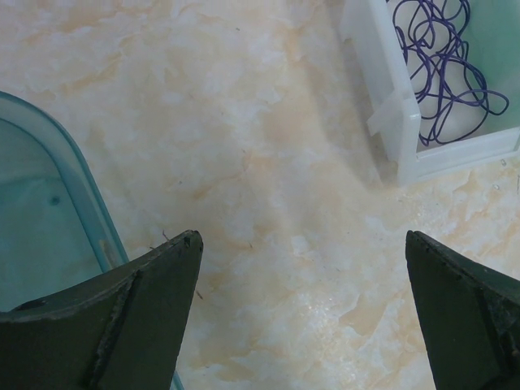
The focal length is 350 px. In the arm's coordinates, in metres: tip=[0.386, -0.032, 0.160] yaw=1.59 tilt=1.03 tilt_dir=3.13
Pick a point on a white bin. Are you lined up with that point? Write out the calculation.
White bin: pixel (508, 56)
Where the gripper would land if lowered straight down: (293, 246)
Gap right in the picture ≈ 0.166 m
Gap up in the picture ≈ 0.147 m
Picture right, in the arm's axes = (cos(yaw), sin(yaw)) = (cos(1.59), sin(1.59)) = (-0.019, 1.000)
Picture up, in the arm's axes = (-sin(yaw), cos(yaw)) = (-1.000, -0.019)
Move = gap right × picture right + gap up × picture up = 0.166 × (-0.019, 1.000) + 0.147 × (-1.000, -0.019) = (-0.150, 0.163) m
Target = tip + move = (0.386, -0.032) + (-0.150, 0.163) = (0.236, 0.131) m
Length of the move = √((-0.150)² + 0.163²) = 0.222 m
Lined up (within 0.02 m)? 0.222 ≥ 0.02, so no
